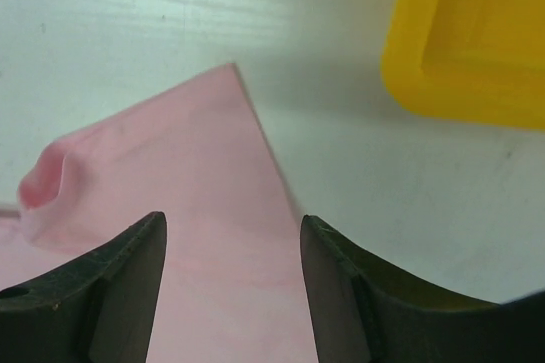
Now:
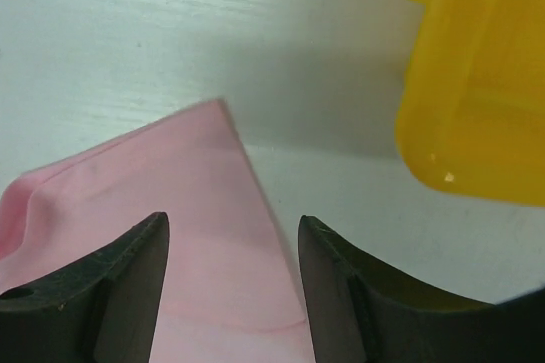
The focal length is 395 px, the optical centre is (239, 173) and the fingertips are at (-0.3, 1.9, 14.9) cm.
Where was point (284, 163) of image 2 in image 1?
[290, 123]
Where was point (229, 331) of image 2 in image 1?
[239, 287]
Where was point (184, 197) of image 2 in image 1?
[201, 156]
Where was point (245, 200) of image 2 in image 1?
[255, 157]
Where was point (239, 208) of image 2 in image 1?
[250, 166]
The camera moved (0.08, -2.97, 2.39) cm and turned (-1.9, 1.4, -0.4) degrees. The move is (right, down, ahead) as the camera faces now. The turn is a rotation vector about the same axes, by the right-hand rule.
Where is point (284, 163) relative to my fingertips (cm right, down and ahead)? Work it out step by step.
Match in image 1: (290, 123)
Lens distortion: small
With the camera's turn undone = (290, 123) rotated by (1.9, -1.4, 0.4) degrees = (281, 110)
Shift in y = 110 - 163 = -53 px
Pixels from centre = 110 - 173 = -63 px
Depth = (focal length · move down - pixels from centre · move ahead) / shift = (395 · (-2.97) - (-63) · 2.39) / (-53) = (-1173.15 - (-150.57)) / (-53) = -1022.58 / (-53) = 19.3 cm
Right of the camera = (x - centre x) · depth / focal length = (284 - 239) · 19.3 / 395 = 2.2 cm
Down from the camera = (y - centre y) · depth / focal length = (163 - 173) · 19.3 / 395 = -0.5 cm
Offset = (right, down, depth) - fingertips = (2.2, -0.5, 19.3) - (-0.3, 1.9, 14.9) = (2.5, -2.4, 4.4) cm
Is that point where the fingertips would close? no
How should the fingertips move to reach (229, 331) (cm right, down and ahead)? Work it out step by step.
Match in image 1: (239, 287)
Lens distortion: small
With the camera's turn undone = (239, 287) rotated by (1.9, -1.4, 0.4) degrees = (229, 273)
Shift in y = 273 - 331 = -58 px
Pixels from centre = 273 - 173 = 100 px
Depth = (focal length · move down - pixels from centre · move ahead) / shift = (395 · (-2.97) - 100 · 2.39) / (-58) = (-1173.15 - 239) / (-58) = -1412.15 / (-58) = 24.3 cm
Right of the camera = (x - centre x) · depth / focal length = (229 - 239) · 24.3 / 395 = -0.6 cm
Down from the camera = (y - centre y) · depth / focal length = (331 - 173) · 24.3 / 395 = 9.7 cm
Offset = (right, down, depth) - fingertips = (-0.6, 9.7, 24.3) - (-0.3, 1.9, 14.9) = (-0.3, 7.8, 9.4) cm
Is that point where the fingertips would close? no
